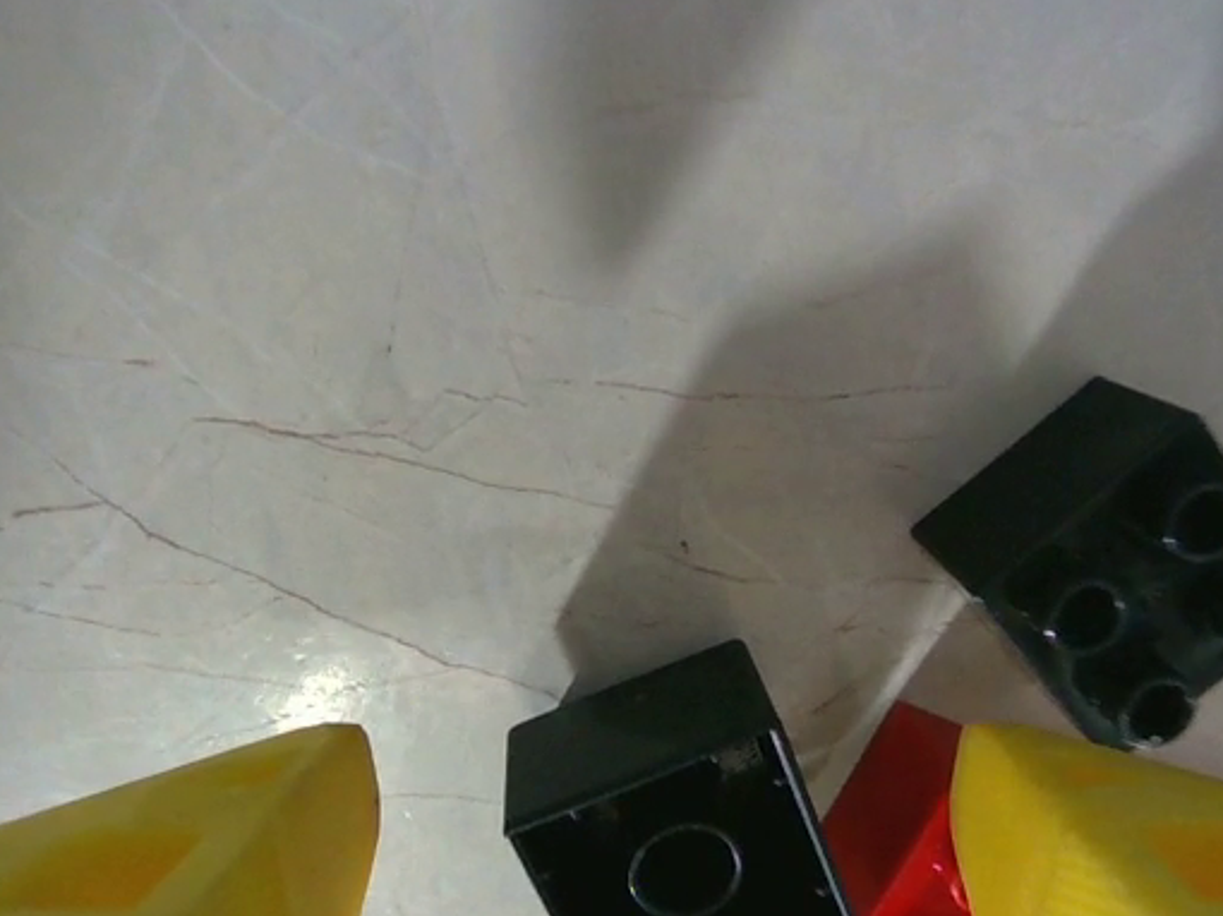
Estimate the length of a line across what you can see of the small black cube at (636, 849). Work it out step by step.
Real size ≈ 3.1 cm
Endpoints: (537, 888), (803, 784)
Apparent size = √((803 − 537)² + (888 − 784)²) = 286 px
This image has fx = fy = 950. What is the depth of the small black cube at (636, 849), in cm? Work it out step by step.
Distance from the camera = focal length × real size ÷ apparent size = 950 × 3.1 ÷ 286 = 10.3 cm
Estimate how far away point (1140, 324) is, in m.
0.118
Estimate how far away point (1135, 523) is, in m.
0.104
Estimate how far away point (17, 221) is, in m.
0.100
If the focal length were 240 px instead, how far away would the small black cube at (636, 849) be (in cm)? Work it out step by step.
Distance from the camera = focal length × real size ÷ apparent size = 240 × 3.1 ÷ 286 = 2.6 cm
